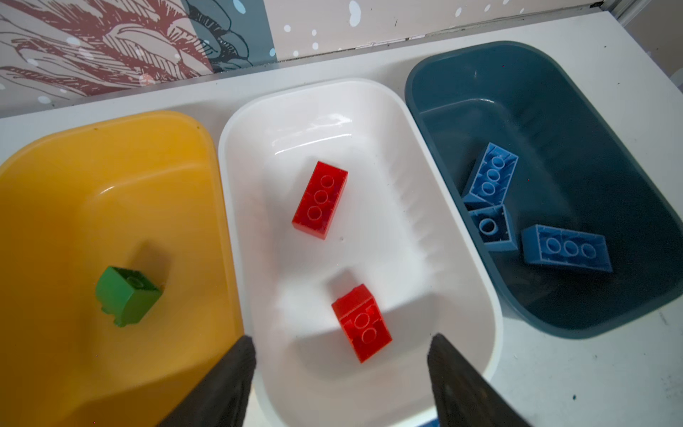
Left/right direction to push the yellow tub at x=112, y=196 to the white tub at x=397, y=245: right.
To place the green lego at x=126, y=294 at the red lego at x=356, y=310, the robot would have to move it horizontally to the right in the image.
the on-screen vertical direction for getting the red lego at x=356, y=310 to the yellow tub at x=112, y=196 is up
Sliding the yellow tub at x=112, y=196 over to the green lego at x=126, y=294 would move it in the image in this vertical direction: down.
